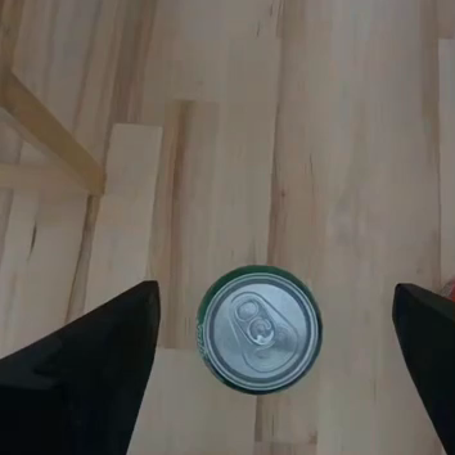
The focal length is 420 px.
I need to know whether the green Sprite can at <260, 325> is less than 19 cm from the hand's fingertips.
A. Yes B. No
A
